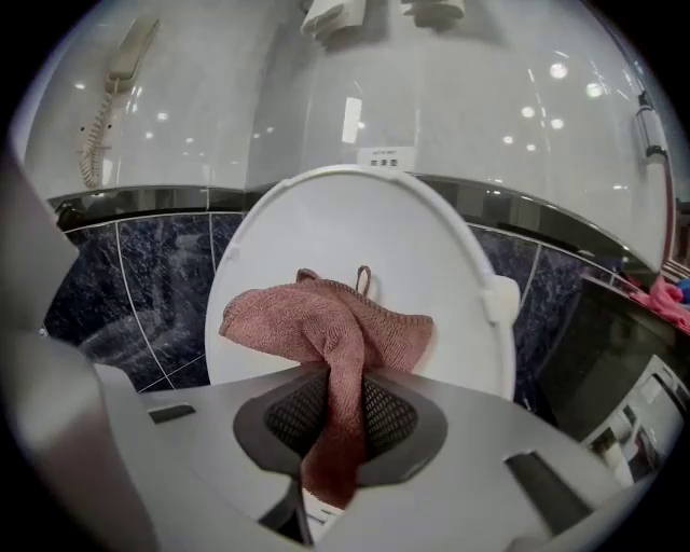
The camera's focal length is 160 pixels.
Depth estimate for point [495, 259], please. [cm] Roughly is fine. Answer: 20 centimetres.
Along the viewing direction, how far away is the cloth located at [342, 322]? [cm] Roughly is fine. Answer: 10 centimetres.
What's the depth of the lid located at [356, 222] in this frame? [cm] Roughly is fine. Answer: 10 centimetres.
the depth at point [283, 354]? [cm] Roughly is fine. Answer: 10 centimetres.
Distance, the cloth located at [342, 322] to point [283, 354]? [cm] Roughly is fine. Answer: 5 centimetres.
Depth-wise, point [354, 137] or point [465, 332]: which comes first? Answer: Point [465, 332].
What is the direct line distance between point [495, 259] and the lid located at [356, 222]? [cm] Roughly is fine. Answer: 25 centimetres.
